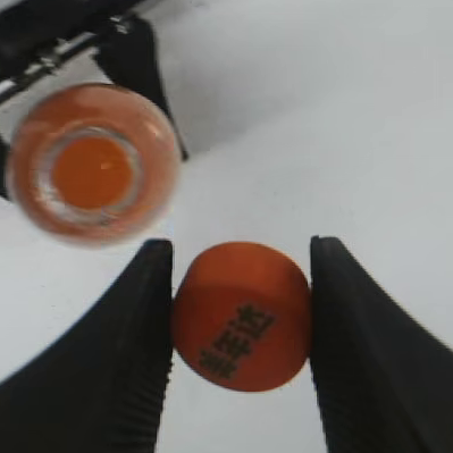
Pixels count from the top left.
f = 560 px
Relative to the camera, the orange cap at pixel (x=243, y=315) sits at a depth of 11 centimetres.
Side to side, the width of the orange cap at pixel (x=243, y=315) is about 3 centimetres.
